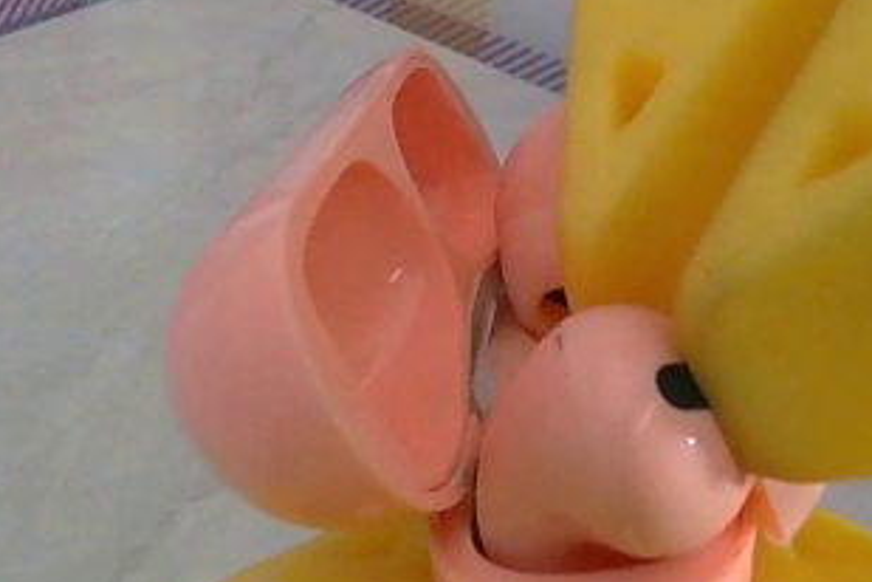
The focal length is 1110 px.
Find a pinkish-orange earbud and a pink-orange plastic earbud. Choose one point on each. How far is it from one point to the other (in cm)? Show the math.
Pinkish-orange earbud: pixel (537, 159), depth: about 8.7 cm
Pink-orange plastic earbud: pixel (605, 464), depth: about 6.3 cm
Gap in the image plane: about 1.8 cm
Depth gap = 8.7 - 6.3 = 2.4 cm
Straight-line distance = sqrt(gap in the image plane^2 + depth gap^2) = sqrt(1.8^2 + 2.4^2) = 3.0 cm
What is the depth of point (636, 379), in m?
0.064
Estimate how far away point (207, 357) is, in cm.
6.6
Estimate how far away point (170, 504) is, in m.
0.409
